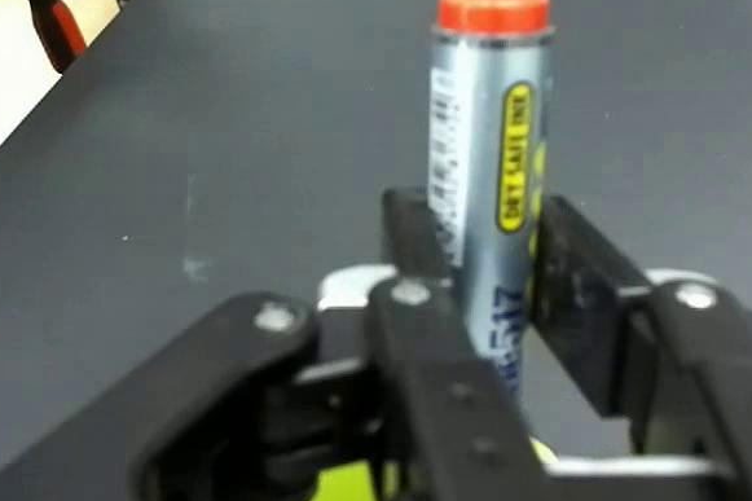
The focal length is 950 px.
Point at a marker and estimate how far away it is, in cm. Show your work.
Position in the image: (493, 36)
Endpoints: (428, 185), (542, 190)
Span in pixels = sqrt((542 - 428)^2 + (190 - 185)^2) = 114 px
Physical span ≈ 1.8 cm
Distance = focal length * physical span / span in pixels = 950 * 1.8 / 114 = 15.0 cm
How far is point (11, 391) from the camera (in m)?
0.341
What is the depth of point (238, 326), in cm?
11.7
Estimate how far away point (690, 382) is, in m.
0.102
